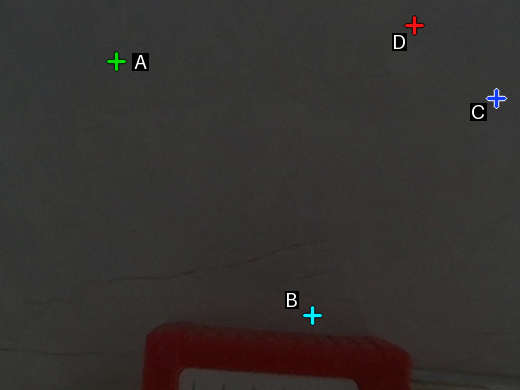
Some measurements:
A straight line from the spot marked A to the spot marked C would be 3.1 inches long.
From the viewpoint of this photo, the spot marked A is 4.7 inches away.
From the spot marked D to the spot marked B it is 2.5 inches.
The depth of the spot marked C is 4.8 inches.
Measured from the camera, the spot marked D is 4.8 inches away.
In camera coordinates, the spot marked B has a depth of 4.5 inches.
